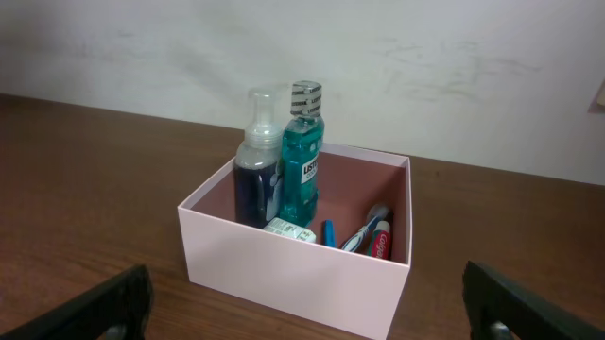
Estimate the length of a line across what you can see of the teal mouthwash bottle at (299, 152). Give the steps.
Physical span ≈ 4.1 cm
Edges: (282, 151), (318, 154)
Span in pixels = √((318 - 282)² + (154 - 151)²) = 36 px
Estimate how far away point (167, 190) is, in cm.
44.6
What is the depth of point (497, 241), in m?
0.391
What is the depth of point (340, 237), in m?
0.379
